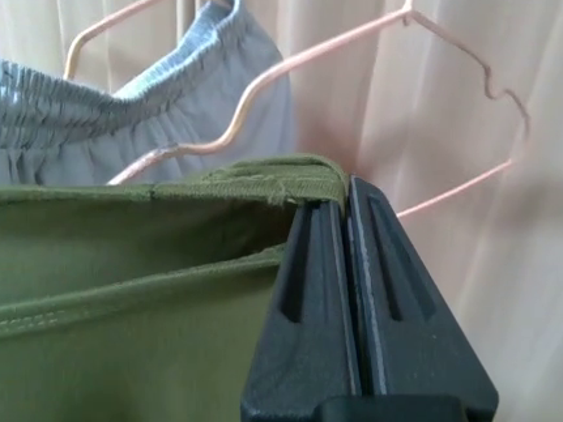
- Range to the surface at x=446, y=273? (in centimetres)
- 50 centimetres.
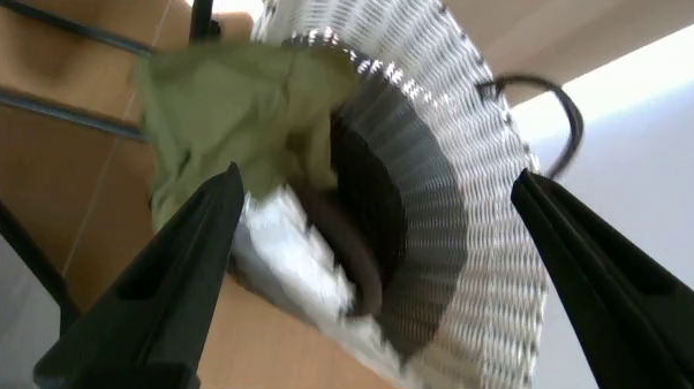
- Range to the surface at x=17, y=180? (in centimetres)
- 55 centimetres.
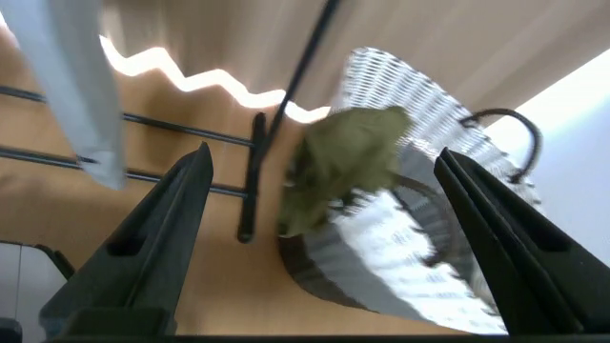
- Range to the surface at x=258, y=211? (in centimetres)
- 78 centimetres.
